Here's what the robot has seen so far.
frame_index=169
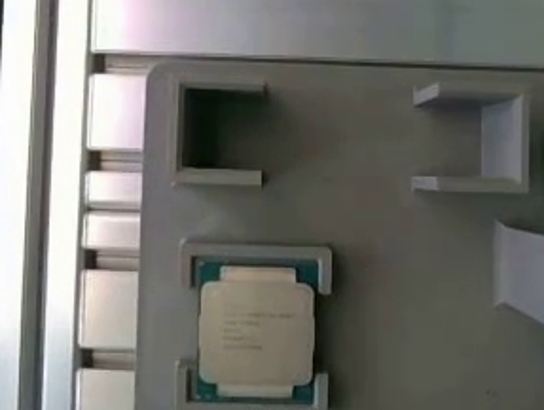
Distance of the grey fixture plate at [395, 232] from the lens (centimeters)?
about 30.2 cm

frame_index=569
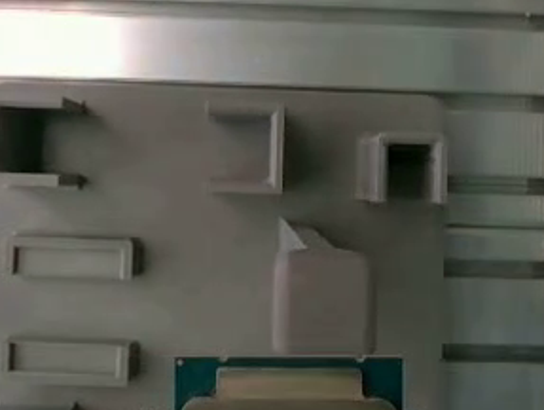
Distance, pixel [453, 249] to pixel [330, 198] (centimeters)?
about 6.5 cm

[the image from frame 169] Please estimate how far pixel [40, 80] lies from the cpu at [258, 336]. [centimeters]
about 13.6 cm

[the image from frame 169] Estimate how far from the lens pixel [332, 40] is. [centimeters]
about 30.2 cm

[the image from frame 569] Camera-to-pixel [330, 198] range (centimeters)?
about 35.4 cm

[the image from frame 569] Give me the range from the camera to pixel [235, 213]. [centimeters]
about 35.3 cm

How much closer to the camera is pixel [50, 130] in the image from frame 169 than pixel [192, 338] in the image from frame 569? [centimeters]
4.8 cm

